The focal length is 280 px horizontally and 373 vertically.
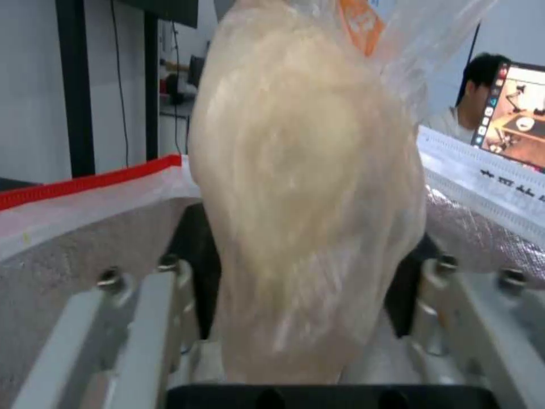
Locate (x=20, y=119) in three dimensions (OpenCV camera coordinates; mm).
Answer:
(-574, -140, 630)

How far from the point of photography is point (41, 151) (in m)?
0.696

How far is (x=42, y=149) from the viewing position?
27.46 inches

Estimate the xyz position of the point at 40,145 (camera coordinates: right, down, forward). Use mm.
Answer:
(-579, -106, 689)

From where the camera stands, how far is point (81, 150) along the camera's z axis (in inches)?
29.39

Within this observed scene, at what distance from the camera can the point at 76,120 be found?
0.716 metres

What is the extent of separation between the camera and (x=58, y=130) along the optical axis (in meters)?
0.742

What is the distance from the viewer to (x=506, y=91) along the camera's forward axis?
0.915 meters

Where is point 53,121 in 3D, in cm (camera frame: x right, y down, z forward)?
(-57.2, -15.8, 72.3)

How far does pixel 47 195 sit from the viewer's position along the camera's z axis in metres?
0.195

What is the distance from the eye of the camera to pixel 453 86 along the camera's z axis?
263.4 centimetres

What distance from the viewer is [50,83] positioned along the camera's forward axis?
701 millimetres
